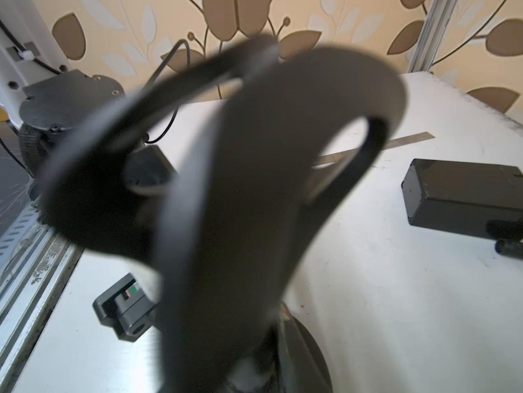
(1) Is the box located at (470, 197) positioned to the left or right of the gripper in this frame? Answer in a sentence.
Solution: To center on the box located at (470, 197), the arm must translate right.
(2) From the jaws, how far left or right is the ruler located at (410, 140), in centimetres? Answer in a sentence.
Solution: The lateral shift required before the jaws line up with the ruler located at (410, 140) is 28.6 cm to the right.
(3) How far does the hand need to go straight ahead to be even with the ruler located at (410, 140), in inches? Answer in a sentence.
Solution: The forward distance from the fingertips along the tool axis to the ruler located at (410, 140) is 12.2 in.
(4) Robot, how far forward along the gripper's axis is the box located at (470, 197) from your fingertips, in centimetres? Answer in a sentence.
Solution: The forward offset of the box located at (470, 197) from the gripper's fingertips along the approach axis is 14.1 cm.
